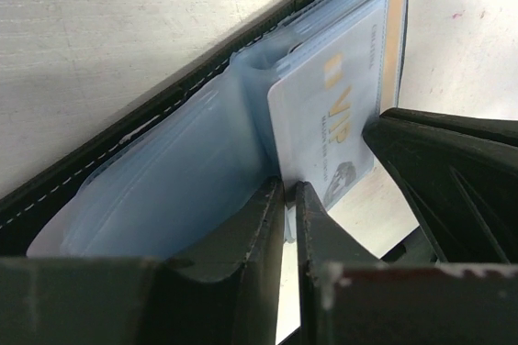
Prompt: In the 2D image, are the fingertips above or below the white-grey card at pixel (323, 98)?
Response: below

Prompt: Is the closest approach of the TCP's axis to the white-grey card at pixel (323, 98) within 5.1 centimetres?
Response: yep

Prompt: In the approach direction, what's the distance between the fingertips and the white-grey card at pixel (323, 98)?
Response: 1.4 centimetres

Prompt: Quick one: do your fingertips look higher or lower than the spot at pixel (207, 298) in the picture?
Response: higher

